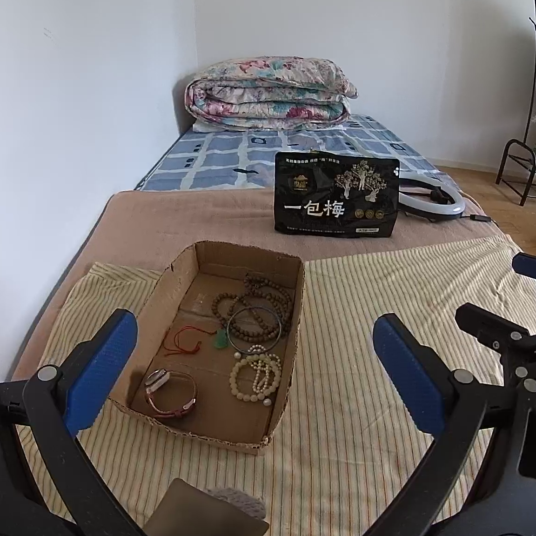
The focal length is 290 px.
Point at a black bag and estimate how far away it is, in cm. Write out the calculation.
Location: (324, 193)
Endpoints: (333, 235), (338, 154)
Size in pixels = sqrt((338 - 333)**2 + (235 - 154)**2) = 81 px
Actual size ~ 14.9 cm
Depth = focal length * actual size / size in pixels = 290 * 14.9 / 81 = 53.3 cm
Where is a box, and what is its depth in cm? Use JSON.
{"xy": [208, 269], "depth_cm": 43.7}
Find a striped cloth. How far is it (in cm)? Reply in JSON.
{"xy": [345, 447], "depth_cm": 22.5}
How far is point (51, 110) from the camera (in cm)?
39.5
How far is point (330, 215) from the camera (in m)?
0.516
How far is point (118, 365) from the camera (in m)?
0.089
